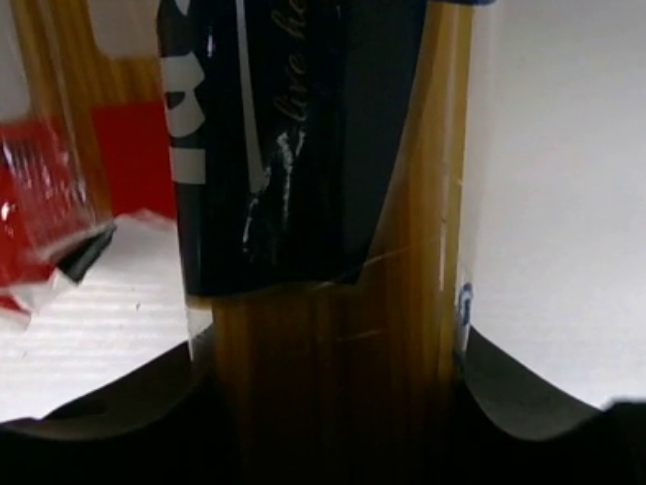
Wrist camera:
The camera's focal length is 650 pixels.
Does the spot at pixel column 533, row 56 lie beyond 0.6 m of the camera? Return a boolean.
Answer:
False
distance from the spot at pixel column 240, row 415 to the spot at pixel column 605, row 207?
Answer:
0.232 m
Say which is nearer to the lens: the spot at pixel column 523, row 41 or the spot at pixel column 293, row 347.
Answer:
The spot at pixel column 293, row 347
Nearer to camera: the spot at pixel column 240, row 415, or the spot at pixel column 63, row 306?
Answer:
The spot at pixel column 240, row 415
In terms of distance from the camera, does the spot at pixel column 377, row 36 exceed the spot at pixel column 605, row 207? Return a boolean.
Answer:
False
